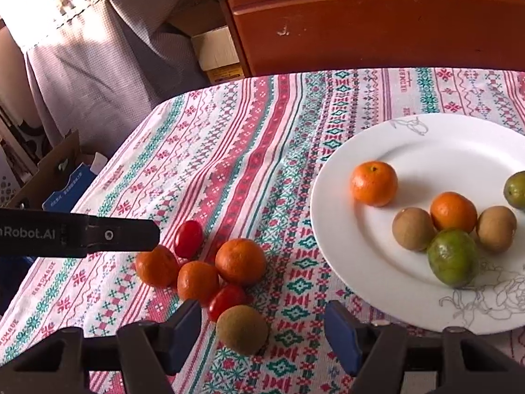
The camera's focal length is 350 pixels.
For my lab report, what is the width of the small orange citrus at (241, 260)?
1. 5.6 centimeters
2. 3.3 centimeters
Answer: 2.
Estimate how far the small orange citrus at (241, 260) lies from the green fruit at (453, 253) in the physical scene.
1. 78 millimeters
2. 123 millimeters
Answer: 2.
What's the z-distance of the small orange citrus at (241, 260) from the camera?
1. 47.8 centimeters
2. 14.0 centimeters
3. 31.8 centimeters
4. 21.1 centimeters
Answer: 4.
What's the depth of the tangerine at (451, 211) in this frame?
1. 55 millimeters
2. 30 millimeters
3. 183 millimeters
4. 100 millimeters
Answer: 3.
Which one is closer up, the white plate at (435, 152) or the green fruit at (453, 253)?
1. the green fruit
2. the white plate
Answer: 1.
